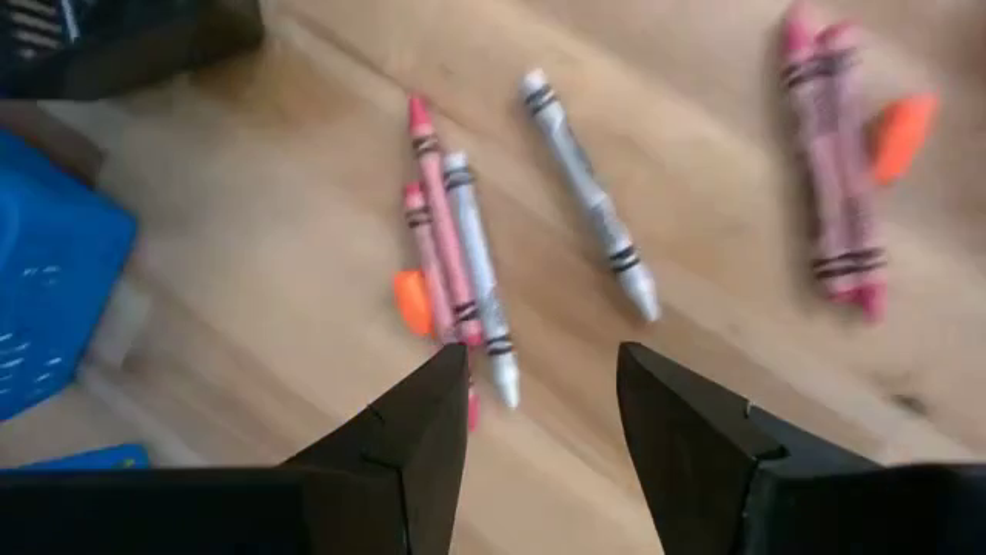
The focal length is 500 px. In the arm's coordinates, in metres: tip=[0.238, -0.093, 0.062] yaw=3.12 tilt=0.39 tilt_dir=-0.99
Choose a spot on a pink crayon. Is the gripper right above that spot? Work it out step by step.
Pink crayon: pixel (422, 130)
Where the gripper would land: (576, 320)
Gap right in the image ~ -0.055 m
Gap up in the image ~ 0.068 m
Image right, in the arm's axes = (cos(yaw), sin(yaw)) = (cos(3.12), sin(3.12)) = (-1.000, 0.022)
Image up, in the arm's axes = (-sin(yaw), cos(yaw)) = (-0.022, -1.000)
Move = gap right * image right + gap up * image up = -0.055 * (-1.000, 0.022) + 0.068 * (-0.022, -1.000) = (0.054, -0.069) m
Target = tip + move = (0.238, -0.093) + (0.054, -0.069) = (0.292, -0.162) m
Length of the move = sqrt(0.054**2 + (-0.069)**2) = 0.088 m
Lined up (within 0.02 m)? 0.088 >= 0.02, so no
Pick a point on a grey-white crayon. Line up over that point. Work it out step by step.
Grey-white crayon: pixel (543, 102)
Where the gripper would land: (576, 320)
Gap right in the image ~ -0.012 m
Gap up in the image ~ 0.077 m
Image right, in the arm's axes = (cos(yaw), sin(yaw)) = (cos(3.12), sin(3.12)) = (-1.000, 0.022)
Image up, in the arm's axes = (-sin(yaw), cos(yaw)) = (-0.022, -1.000)
Move = gap right * image right + gap up * image up = -0.012 * (-1.000, 0.022) + 0.077 * (-0.022, -1.000) = (0.010, -0.077) m
Target = tip + move = (0.238, -0.093) + (0.010, -0.077) = (0.248, -0.170) m
Length of the move = sqrt(0.010**2 + (-0.077)**2) = 0.078 m
Already lined up (within 0.02 m)? 0.078 >= 0.02, so no
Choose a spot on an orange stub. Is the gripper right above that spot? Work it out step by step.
Orange stub: pixel (409, 279)
Where the gripper would land: (576, 320)
Gap right in the image ~ -0.060 m
Gap up in the image ~ 0.014 m
Image right, in the arm's axes = (cos(yaw), sin(yaw)) = (cos(3.12), sin(3.12)) = (-1.000, 0.022)
Image up, in the arm's axes = (-sin(yaw), cos(yaw)) = (-0.022, -1.000)
Move = gap right * image right + gap up * image up = -0.060 * (-1.000, 0.022) + 0.014 * (-0.022, -1.000) = (0.060, -0.015) m
Target = tip + move = (0.238, -0.093) + (0.060, -0.015) = (0.298, -0.108) m
Length of the move = sqrt(0.060**2 + (-0.015)**2) = 0.062 m
Lined up (within 0.02 m)? 0.062 >= 0.02, so no
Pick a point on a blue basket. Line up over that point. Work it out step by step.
Blue basket: pixel (67, 230)
Where the gripper would land: (576, 320)
Gap right in the image ~ -0.174 m
Gap up in the image ~ 0.031 m
Image right, in the arm's axes = (cos(yaw), sin(yaw)) = (cos(3.12), sin(3.12)) = (-1.000, 0.022)
Image up, in the arm's axes = (-sin(yaw), cos(yaw)) = (-0.022, -1.000)
Move = gap right * image right + gap up * image up = -0.174 * (-1.000, 0.022) + 0.031 * (-0.022, -1.000) = (0.173, -0.035) m
Target = tip + move = (0.238, -0.093) + (0.173, -0.035) = (0.411, -0.128) m
Length of the move = sqrt(0.173**2 + (-0.035)**2) = 0.177 m
Already lined up (within 0.02 m)? 0.177 >= 0.02, so no
